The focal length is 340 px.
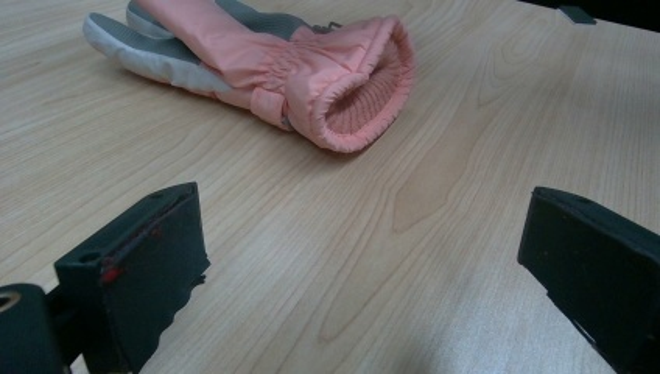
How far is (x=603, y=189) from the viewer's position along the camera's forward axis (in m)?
0.180

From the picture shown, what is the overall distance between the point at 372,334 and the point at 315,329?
21 mm

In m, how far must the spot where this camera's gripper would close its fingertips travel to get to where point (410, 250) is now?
0.048

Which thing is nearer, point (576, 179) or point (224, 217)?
point (224, 217)

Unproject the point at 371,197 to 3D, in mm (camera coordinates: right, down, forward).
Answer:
(20, 5, 169)

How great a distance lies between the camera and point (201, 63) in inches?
7.95

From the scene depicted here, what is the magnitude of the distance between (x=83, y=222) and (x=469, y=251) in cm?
17.3

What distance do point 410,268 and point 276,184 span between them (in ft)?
0.252

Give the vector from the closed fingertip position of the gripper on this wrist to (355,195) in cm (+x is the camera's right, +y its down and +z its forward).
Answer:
(0.3, -0.3, 5.6)

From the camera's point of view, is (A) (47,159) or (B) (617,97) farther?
(B) (617,97)

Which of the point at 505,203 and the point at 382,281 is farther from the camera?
the point at 505,203

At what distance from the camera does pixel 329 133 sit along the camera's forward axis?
6.64 inches

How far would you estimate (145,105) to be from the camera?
21.5 centimetres

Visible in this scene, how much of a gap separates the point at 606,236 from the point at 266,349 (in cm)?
10.4

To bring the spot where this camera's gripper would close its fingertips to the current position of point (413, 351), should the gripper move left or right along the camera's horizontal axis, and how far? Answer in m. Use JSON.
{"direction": "right", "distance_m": 0.020}

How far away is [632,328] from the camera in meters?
0.063

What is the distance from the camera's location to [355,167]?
0.183 m

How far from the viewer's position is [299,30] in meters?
0.203

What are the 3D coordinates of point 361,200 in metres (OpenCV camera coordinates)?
(0.016, 0.006, 0.167)

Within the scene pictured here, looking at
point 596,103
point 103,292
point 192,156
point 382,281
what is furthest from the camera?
point 596,103

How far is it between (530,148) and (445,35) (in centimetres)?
16.0

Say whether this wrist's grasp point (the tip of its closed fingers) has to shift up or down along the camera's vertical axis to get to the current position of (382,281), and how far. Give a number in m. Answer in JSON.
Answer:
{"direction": "down", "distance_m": 0.031}

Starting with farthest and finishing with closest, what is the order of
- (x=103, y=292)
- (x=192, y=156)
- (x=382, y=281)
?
(x=192, y=156), (x=382, y=281), (x=103, y=292)

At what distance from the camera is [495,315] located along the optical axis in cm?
13.0

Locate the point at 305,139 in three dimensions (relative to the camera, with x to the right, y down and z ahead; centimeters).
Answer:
(-1.4, -2.8, 19.8)

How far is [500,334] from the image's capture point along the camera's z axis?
0.125 m

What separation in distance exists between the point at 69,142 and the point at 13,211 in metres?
0.050
